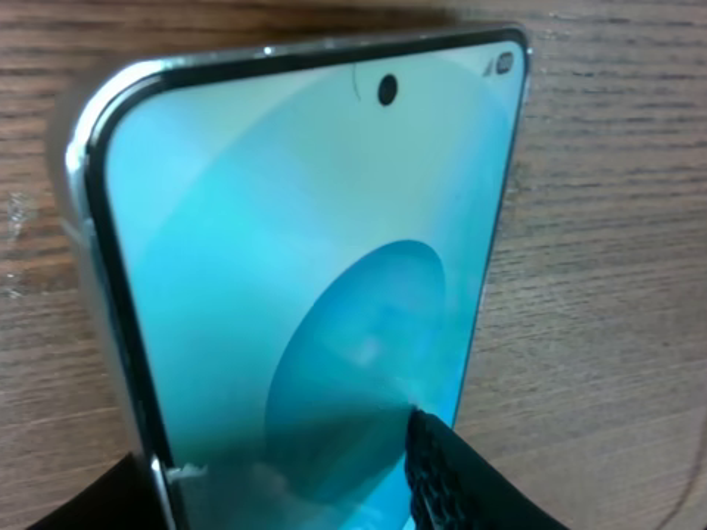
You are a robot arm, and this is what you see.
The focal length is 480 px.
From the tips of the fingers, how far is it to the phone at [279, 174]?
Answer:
2.2 in
